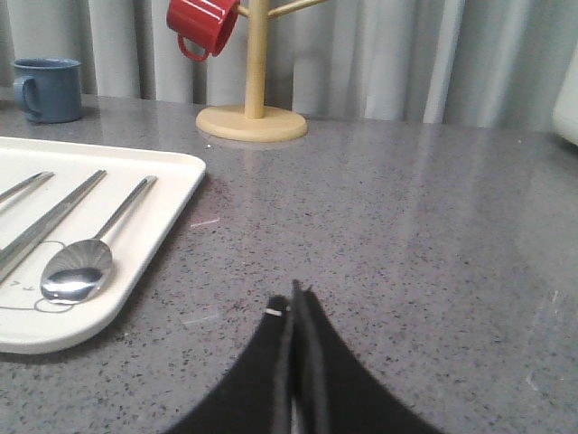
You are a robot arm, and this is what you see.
Q: How far into the scene is the spot at pixel (84, 77), counting from the camera? Roughly is fine.
A: 711 millimetres
Q: Tell me how far it is between the spoon near (79, 268) and the tray near (136, 254). Roughly is fine.
A: 39 millimetres
Q: Estimate the distance from the camera to the tray near (136, 254). Roughly is fine.
A: 292 millimetres
Q: Where along the depth axis is the spoon near (79, 268), counting from the camera? Roughly is fine.
A: 259 millimetres
Q: If I'm looking through this camera, how far away is the spot at pixel (414, 314)? Roughly is fine.
A: 259 millimetres
Q: The spot at pixel (14, 116) vs the spot at pixel (256, 165), which is nearer the lens?
A: The spot at pixel (256, 165)
Q: Camera-to-spot at pixel (502, 96) range? Roughly is fine.
A: 664 millimetres
